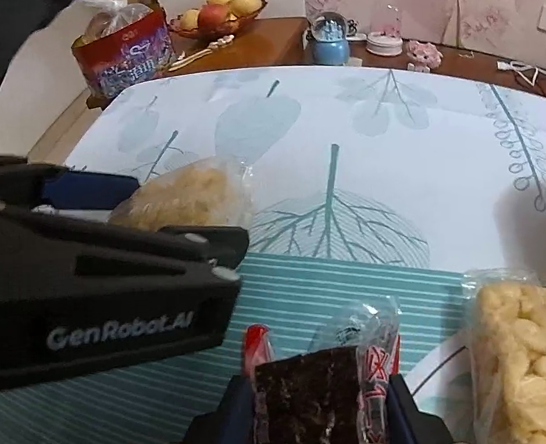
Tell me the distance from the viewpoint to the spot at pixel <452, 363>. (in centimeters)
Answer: 12.4 cm
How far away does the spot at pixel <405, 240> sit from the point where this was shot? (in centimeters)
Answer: 16.6 cm
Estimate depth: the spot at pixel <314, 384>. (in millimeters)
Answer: 100 mm
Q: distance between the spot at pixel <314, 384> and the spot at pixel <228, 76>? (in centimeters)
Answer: 28.2 cm
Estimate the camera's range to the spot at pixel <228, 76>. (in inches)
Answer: 12.1 in
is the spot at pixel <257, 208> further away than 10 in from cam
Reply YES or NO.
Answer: NO
